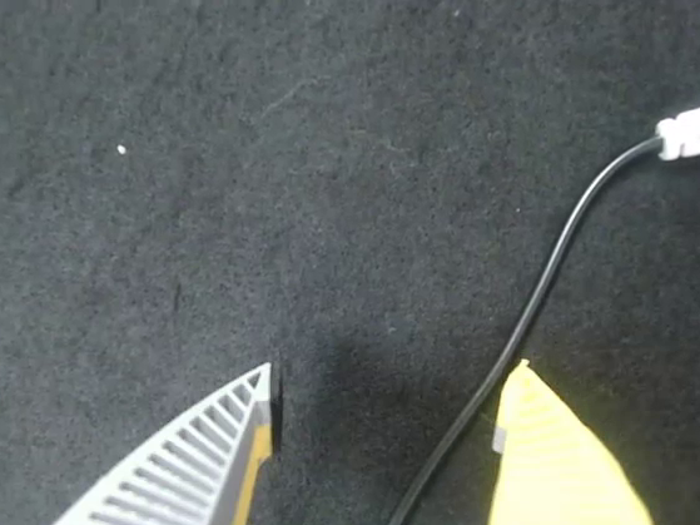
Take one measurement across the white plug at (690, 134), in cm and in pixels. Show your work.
Actual size ≈ 1.0 cm
Edges: (686, 112), (694, 156)
Apparent size = √((694 - 686)² + (156 - 112)²) = 45 px
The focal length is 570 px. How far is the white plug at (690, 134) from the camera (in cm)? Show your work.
Distance = focal length · actual size / apparent size = 570 · 1.0 / 45 = 12.7 cm
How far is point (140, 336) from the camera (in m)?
0.148
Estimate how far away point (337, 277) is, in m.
0.141
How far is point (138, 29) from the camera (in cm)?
14.7
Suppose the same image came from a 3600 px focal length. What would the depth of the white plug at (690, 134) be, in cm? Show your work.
Distance = focal length · actual size / apparent size = 3600 · 1.0 / 45 = 80.0 cm
